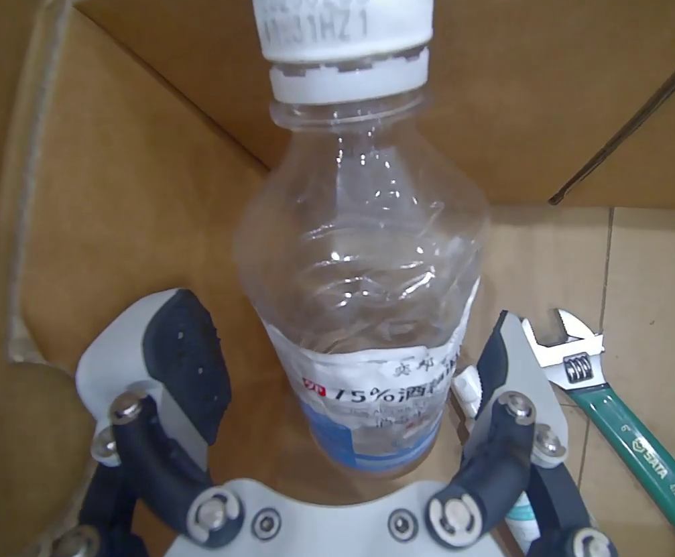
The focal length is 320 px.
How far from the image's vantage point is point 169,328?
0.324 ft

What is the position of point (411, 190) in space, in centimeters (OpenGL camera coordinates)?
(1.7, 2.0, -7.4)

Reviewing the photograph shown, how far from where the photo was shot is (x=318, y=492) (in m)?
0.196

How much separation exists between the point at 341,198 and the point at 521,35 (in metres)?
0.073

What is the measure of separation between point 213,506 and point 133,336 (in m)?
0.054

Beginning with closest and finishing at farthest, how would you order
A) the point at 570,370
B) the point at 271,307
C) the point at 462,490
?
the point at 462,490 < the point at 271,307 < the point at 570,370

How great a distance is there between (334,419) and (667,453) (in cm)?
18.5

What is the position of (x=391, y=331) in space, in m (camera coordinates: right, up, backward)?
(0.013, -0.013, -0.077)

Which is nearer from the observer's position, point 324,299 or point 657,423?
point 324,299

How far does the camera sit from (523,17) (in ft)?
0.275

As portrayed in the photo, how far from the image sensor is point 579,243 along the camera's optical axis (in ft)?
0.583

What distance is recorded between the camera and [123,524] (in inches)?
2.66

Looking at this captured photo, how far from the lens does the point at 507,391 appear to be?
0.086 meters

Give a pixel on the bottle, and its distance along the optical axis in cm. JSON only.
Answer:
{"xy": [357, 242], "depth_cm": 7.2}

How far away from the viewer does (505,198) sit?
18.7 cm

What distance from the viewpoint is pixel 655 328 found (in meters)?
0.162

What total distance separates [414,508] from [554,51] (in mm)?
126

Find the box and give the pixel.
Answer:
(121, 196)

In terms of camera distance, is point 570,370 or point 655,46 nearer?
point 655,46
